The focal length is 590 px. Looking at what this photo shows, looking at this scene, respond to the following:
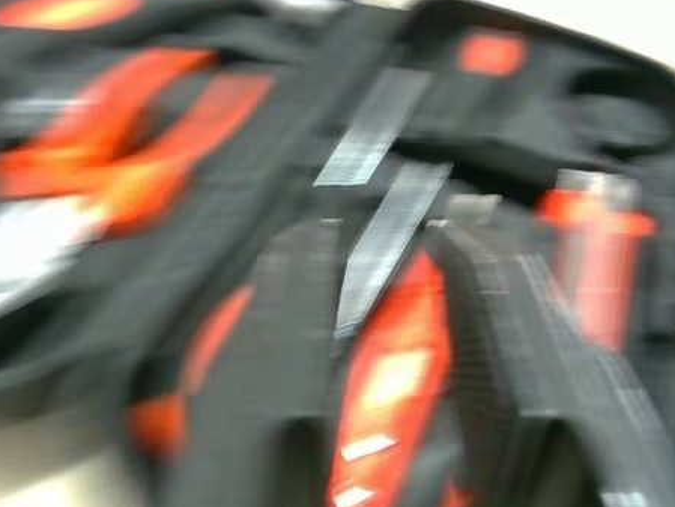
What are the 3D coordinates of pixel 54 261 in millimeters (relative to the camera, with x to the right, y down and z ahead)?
(-82, 2, 173)

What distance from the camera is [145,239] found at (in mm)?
177

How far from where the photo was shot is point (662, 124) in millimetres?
248

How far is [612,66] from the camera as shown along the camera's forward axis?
26.9cm

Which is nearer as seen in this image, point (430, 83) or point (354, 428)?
point (354, 428)

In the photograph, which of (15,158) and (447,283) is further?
(15,158)

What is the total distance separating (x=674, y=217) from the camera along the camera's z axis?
0.691ft

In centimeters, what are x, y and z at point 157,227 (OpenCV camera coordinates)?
(-5.5, -0.8, 18.0)

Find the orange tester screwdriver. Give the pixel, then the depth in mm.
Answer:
(393, 381), 151 mm

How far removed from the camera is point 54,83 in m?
0.219

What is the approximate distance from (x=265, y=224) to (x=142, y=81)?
0.281 feet

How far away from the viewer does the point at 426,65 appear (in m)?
0.266

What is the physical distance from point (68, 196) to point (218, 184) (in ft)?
0.153

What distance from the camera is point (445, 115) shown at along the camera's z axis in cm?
23.5

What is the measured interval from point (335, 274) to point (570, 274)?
135 millimetres

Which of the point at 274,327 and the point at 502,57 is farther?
the point at 502,57

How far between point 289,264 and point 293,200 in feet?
0.404

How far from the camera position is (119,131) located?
0.210m
